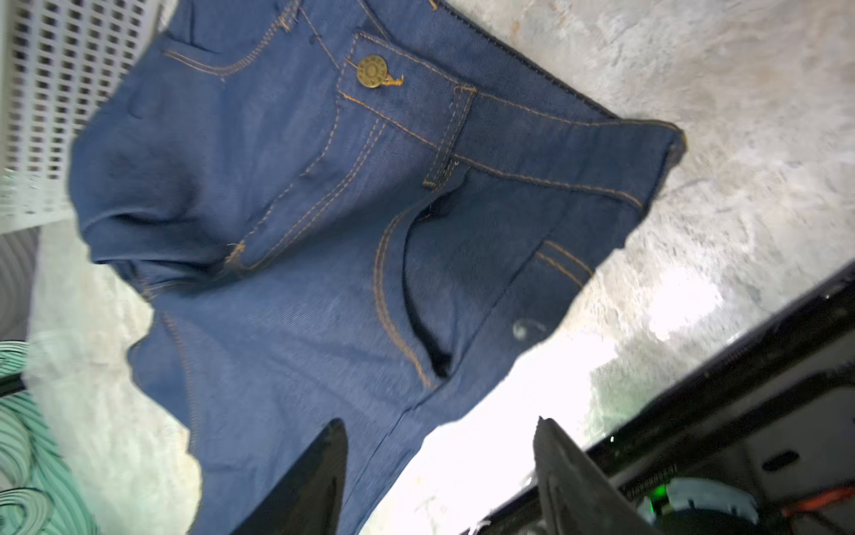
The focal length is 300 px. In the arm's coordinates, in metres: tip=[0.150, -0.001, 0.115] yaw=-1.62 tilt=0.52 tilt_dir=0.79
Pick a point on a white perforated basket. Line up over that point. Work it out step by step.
White perforated basket: at (75, 43)
Going straight down, the gripper lands at: (500, 326)
Error right in the picture ≈ -0.362 m
Error up in the picture ≈ 0.205 m
Picture right, in the arm's axes = (cos(yaw), sin(yaw)) = (cos(-1.62), sin(-1.62)) = (-0.049, -0.999)
Picture up, in the arm's axes = (-sin(yaw), cos(yaw)) = (0.999, -0.049)
Move = error right × picture right + error up × picture up = -0.362 × (-0.049, -0.999) + 0.205 × (0.999, -0.049) = (0.223, 0.352) m
Target = tip + move = (0.150, -0.001) + (0.223, 0.352) = (0.373, 0.351) m
Length of the move = √(0.223² + 0.352²) = 0.417 m
Lined up to begin with (within 0.02 m)? 0.417 ≥ 0.02, so no
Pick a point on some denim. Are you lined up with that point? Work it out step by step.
Denim: at (310, 173)
Going straight down, the gripper lands at: (500, 326)
Error right in the picture ≈ -0.151 m
Error up in the picture ≈ 0.100 m
Picture right, in the arm's axes = (cos(yaw), sin(yaw)) = (cos(-1.62), sin(-1.62)) = (-0.049, -0.999)
Picture up, in the arm's axes = (-sin(yaw), cos(yaw)) = (0.999, -0.049)
Move = error right × picture right + error up × picture up = -0.151 × (-0.049, -0.999) + 0.100 × (0.999, -0.049) = (0.107, 0.146) m
Target = tip + move = (0.150, -0.001) + (0.107, 0.146) = (0.257, 0.145) m
Length of the move = √(0.107² + 0.146²) = 0.181 m
Lined up (within 0.02 m)? 0.181 ≥ 0.02, so no
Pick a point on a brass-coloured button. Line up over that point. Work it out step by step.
Brass-coloured button: at (372, 71)
Going straight down, the gripper lands at: (500, 326)
Error right in the picture ≈ -0.090 m
Error up in the picture ≈ 0.159 m
Picture right, in the arm's axes = (cos(yaw), sin(yaw)) = (cos(-1.62), sin(-1.62)) = (-0.049, -0.999)
Picture up, in the arm's axes = (-sin(yaw), cos(yaw)) = (0.999, -0.049)
Move = error right × picture right + error up × picture up = -0.090 × (-0.049, -0.999) + 0.159 × (0.999, -0.049) = (0.163, 0.082) m
Target = tip + move = (0.150, -0.001) + (0.163, 0.082) = (0.313, 0.081) m
Length of the move = √(0.163² + 0.082²) = 0.182 m
Lined up to begin with (within 0.02 m)? 0.182 ≥ 0.02, so no
